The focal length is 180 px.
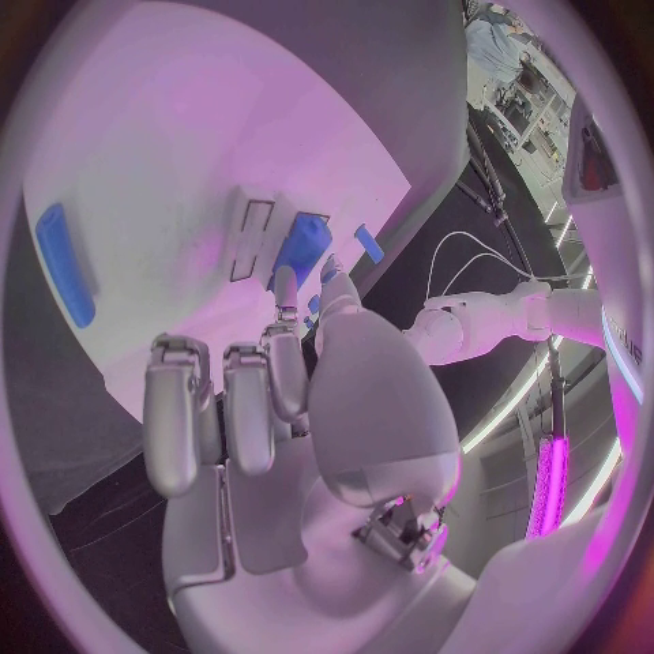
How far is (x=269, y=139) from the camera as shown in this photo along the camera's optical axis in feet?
0.257

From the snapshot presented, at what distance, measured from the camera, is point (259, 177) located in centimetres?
9.3

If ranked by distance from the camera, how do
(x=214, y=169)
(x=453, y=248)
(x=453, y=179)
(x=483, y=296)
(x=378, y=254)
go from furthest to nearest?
(x=453, y=248) > (x=453, y=179) > (x=483, y=296) > (x=378, y=254) > (x=214, y=169)

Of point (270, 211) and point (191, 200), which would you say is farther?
point (270, 211)

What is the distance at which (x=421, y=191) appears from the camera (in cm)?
30.4

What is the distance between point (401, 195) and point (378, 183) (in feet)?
0.338

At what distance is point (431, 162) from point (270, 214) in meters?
0.303

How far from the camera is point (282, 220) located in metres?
0.113

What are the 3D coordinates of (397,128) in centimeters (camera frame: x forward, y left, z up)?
(13.0, -7.5, 15.5)

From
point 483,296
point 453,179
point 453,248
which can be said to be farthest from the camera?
point 453,248

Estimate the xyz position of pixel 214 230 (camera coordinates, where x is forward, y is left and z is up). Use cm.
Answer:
(9.6, 6.5, 4.7)

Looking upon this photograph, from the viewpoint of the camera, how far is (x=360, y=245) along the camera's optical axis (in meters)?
0.286

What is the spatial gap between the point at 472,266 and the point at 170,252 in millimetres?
801

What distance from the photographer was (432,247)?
0.599 metres

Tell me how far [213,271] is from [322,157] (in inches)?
4.05

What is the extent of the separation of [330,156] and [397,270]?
0.667m

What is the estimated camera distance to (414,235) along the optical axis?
23.70 inches

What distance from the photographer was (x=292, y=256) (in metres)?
0.135

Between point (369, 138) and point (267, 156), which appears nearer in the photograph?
point (267, 156)

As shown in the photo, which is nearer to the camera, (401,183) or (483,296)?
(401,183)

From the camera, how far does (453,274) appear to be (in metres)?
0.577

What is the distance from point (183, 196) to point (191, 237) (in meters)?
0.023

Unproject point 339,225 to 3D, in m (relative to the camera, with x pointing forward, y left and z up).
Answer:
(0.193, -0.022, 0.090)
